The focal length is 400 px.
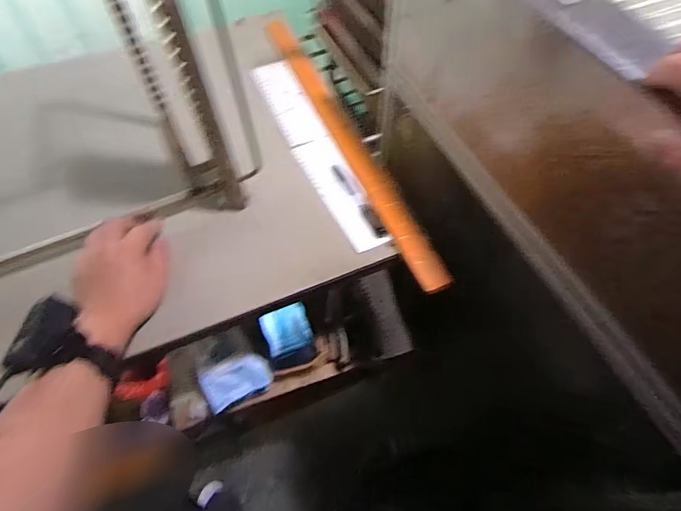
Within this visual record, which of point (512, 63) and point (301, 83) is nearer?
point (512, 63)

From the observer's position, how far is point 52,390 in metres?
0.33

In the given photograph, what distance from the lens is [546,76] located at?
0.32 metres

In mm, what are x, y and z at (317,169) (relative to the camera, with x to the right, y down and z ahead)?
(-32, -121, 567)

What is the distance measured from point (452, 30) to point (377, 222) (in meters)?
0.22

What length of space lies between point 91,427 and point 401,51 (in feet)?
1.78

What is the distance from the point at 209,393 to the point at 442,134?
0.47 meters

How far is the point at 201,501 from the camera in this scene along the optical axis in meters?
0.93

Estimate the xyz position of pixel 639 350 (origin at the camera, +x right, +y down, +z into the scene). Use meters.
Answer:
(0.251, 0.080, 0.340)

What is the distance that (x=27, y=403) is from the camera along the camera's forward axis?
31.9 centimetres

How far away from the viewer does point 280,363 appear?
627 millimetres

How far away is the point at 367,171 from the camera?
551 mm

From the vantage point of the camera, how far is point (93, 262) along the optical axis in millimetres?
410

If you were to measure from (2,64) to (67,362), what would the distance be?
3.923 feet

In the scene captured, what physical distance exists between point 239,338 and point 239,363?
0.04m

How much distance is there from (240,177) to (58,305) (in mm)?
236

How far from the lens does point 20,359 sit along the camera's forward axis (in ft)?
1.05

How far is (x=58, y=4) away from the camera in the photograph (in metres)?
1.16

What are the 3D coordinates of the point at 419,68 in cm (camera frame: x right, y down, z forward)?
(9.7, -23.0, 49.8)

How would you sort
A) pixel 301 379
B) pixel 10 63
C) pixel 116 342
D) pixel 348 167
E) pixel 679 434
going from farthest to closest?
pixel 10 63
pixel 301 379
pixel 348 167
pixel 116 342
pixel 679 434

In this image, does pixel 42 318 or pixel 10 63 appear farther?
pixel 10 63

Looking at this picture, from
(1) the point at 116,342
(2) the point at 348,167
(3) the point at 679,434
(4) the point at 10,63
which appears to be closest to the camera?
(3) the point at 679,434
